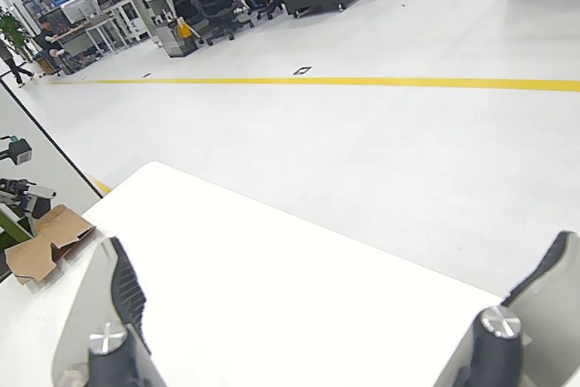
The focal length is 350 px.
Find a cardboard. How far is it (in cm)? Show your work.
Position in the image: (34, 259)
Edges: (15, 274), (77, 214)
Size in pixels = sqrt((77 - 15)^2 + (274 - 214)^2) = 86 px
Physical size ≈ 14.4 cm
Distance = focal length * physical size / size in pixels = 350 * 14.4 / 86 = 58.6 cm
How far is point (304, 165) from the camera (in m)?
1.77
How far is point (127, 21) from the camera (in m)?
4.82
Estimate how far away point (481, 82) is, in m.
1.79
